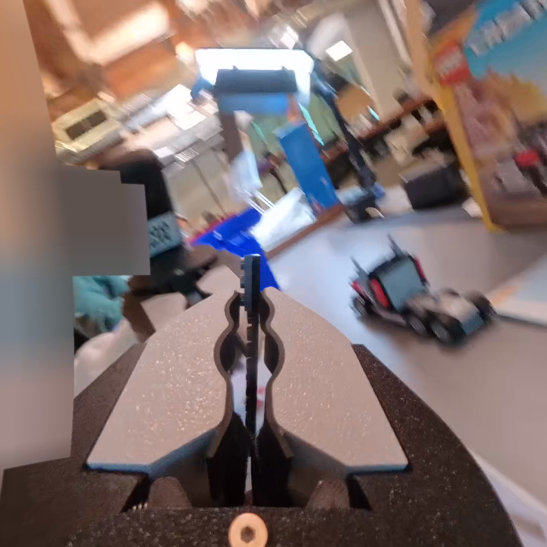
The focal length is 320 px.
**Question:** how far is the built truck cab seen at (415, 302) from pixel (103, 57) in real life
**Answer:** approx 5.525 meters

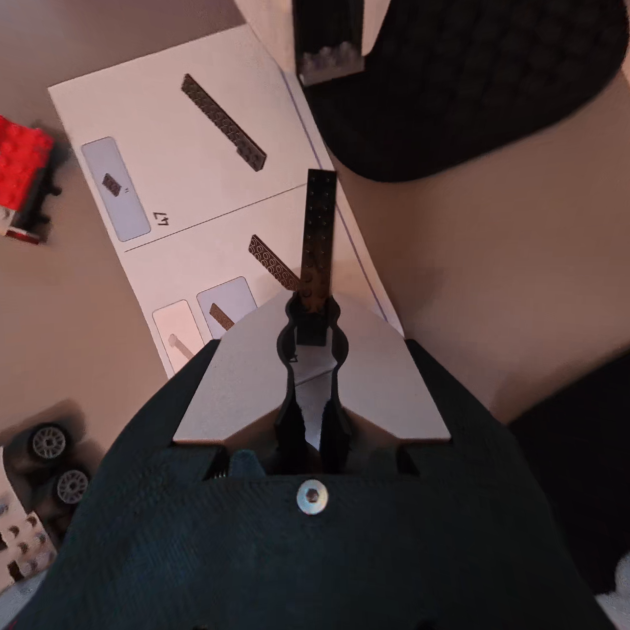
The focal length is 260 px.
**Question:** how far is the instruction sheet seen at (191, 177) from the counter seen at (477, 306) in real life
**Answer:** approx 0.178 meters

